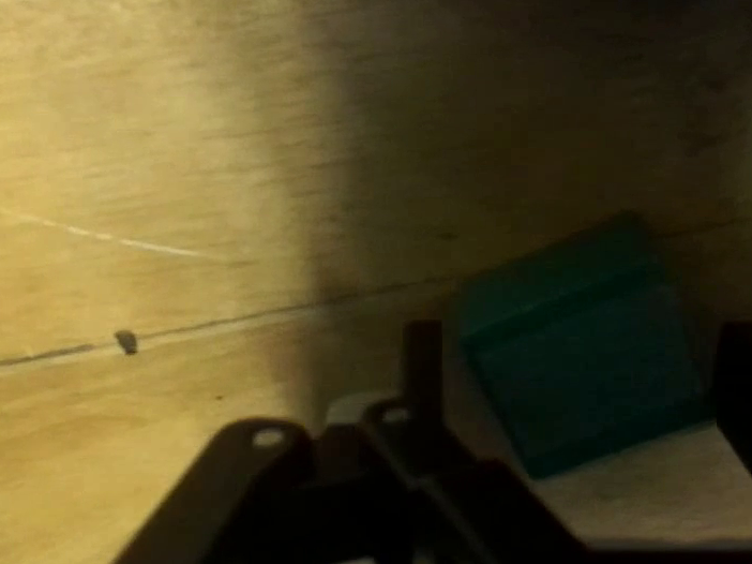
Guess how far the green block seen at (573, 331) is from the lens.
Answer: Around 5.7 in.
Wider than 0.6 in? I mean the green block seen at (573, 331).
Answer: Yes.
